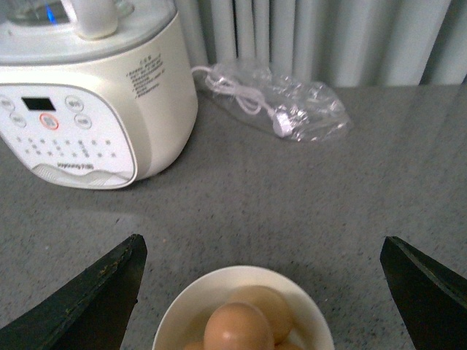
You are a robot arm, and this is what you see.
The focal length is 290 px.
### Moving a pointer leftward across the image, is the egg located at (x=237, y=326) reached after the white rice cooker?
No

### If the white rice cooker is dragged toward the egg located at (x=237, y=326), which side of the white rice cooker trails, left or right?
Left

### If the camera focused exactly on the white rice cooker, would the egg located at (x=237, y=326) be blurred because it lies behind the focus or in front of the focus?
In front of the focus

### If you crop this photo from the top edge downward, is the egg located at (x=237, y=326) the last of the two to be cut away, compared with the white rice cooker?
Yes

